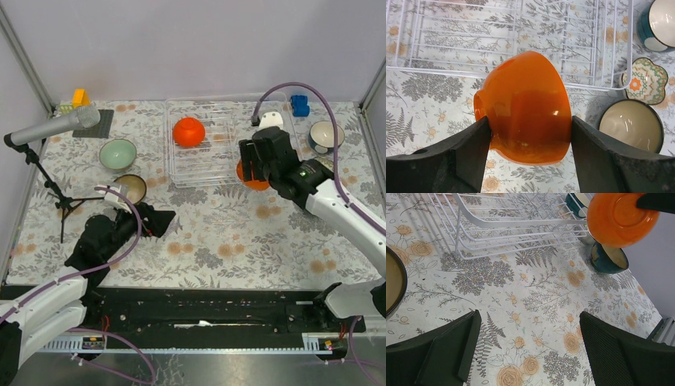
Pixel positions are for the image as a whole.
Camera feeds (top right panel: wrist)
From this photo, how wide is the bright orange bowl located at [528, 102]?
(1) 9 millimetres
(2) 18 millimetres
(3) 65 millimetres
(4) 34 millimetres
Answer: (3) 65 millimetres
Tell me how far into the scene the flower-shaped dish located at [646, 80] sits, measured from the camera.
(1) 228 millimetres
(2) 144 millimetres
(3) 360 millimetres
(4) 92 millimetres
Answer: (3) 360 millimetres
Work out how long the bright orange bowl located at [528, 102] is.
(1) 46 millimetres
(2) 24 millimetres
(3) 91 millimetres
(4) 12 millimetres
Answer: (3) 91 millimetres
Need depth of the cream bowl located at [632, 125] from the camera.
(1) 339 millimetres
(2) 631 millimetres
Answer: (1) 339 millimetres
